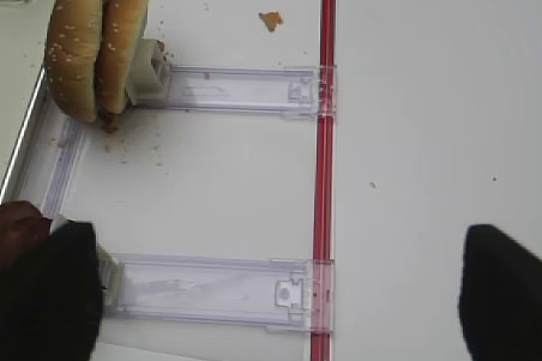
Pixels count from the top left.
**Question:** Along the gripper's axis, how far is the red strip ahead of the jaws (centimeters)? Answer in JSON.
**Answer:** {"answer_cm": 24.5}

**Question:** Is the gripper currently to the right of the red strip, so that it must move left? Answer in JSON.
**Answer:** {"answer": false}

